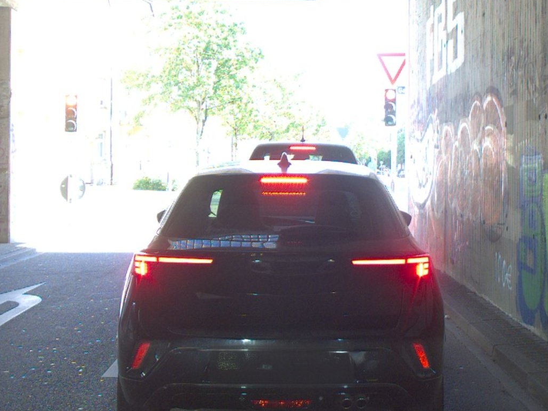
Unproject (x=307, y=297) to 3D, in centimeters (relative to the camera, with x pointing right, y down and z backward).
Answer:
(17, 44, -434)

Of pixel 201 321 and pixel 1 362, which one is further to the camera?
pixel 1 362

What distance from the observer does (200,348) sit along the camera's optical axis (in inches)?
173

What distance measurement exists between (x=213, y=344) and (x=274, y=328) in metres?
0.36

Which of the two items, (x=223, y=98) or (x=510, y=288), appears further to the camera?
(x=223, y=98)

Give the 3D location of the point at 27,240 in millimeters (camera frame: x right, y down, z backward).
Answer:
(-4629, 616, -16593)

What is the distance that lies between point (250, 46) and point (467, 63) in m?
47.0

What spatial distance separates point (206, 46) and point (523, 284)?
4865 centimetres

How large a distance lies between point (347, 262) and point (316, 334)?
37 cm

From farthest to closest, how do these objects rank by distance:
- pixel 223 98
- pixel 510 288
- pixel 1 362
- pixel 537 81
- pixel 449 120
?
pixel 223 98 > pixel 449 120 > pixel 510 288 > pixel 537 81 > pixel 1 362

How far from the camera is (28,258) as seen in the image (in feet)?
46.8

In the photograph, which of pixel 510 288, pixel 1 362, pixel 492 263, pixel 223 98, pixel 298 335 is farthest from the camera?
pixel 223 98

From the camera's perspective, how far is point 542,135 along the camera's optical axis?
7399 mm

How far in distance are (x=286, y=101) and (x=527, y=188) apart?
69.9 metres

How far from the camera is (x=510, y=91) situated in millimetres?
8491

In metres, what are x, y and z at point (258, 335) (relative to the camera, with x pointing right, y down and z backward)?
(-0.07, 0.60, -4.23)

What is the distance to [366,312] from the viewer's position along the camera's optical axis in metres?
4.35

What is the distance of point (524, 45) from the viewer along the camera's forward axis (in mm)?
7974

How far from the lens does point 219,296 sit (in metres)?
4.33

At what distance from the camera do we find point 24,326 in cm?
831

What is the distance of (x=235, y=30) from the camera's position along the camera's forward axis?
182 feet

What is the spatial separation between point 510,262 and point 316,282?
4.72 m

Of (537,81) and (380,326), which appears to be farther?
(537,81)
